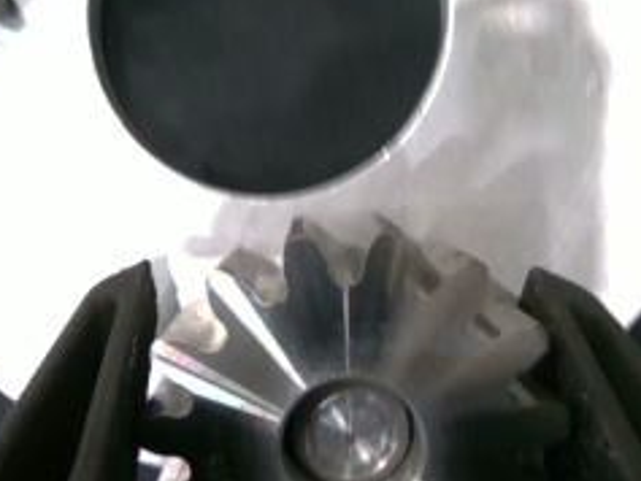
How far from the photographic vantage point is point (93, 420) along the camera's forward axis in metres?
0.087

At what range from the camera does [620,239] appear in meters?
0.133

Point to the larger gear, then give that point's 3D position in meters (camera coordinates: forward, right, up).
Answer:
(325, 439), at (0.103, 0.001, -0.024)

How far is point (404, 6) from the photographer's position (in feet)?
0.437

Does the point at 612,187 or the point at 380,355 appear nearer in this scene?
the point at 380,355

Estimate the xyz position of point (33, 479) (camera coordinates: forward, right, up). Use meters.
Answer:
(0.084, -0.029, -0.024)

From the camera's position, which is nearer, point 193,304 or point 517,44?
point 193,304

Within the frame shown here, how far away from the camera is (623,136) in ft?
0.431

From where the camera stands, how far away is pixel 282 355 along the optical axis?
101 millimetres

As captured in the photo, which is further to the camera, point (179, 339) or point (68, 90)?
point (68, 90)

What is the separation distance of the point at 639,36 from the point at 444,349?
59mm

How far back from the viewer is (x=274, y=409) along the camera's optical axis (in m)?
0.101

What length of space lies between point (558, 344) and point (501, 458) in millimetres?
15

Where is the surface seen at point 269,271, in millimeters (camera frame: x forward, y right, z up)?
(106, -6, -4)

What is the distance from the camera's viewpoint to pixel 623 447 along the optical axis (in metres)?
0.089

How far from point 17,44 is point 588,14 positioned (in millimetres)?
82

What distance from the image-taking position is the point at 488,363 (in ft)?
0.332

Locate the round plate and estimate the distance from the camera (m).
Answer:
(590, 112), 0.131 m

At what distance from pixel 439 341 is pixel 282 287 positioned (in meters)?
0.019
